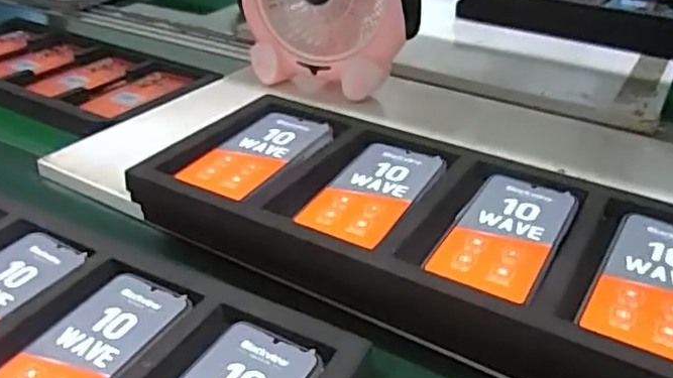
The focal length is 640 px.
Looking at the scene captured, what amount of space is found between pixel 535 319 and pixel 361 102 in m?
0.497

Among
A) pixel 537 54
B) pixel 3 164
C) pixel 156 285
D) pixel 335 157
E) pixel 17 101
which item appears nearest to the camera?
pixel 156 285

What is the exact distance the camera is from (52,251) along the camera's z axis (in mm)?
560

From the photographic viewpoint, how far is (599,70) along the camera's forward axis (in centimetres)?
102.9

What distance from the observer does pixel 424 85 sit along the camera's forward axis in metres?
0.932

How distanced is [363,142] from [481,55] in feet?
1.848

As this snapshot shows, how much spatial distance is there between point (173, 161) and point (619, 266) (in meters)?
0.382

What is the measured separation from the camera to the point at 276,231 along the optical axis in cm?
49.7

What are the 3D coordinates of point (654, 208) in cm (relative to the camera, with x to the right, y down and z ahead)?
(26.8, 1.6, 54.9)

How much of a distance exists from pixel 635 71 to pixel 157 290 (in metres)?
0.850

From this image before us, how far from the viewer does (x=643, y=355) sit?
39.1 centimetres

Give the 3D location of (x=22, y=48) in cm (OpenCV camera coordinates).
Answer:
(-50.9, -22.7, 102.6)

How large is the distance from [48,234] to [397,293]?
12.84 inches

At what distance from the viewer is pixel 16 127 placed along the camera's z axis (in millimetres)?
829

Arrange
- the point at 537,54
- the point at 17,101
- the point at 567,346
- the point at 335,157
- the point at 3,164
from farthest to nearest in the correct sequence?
1. the point at 537,54
2. the point at 17,101
3. the point at 3,164
4. the point at 335,157
5. the point at 567,346

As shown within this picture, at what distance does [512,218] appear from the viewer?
1.757ft

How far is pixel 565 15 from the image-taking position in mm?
1176

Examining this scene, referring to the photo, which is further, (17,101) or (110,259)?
(17,101)

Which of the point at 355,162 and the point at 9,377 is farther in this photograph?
the point at 355,162

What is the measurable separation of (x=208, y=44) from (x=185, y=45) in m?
0.041

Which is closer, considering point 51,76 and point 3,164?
point 3,164

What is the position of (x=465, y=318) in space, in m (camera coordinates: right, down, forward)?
(0.088, 0.088, 0.440)

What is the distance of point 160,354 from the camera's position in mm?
455
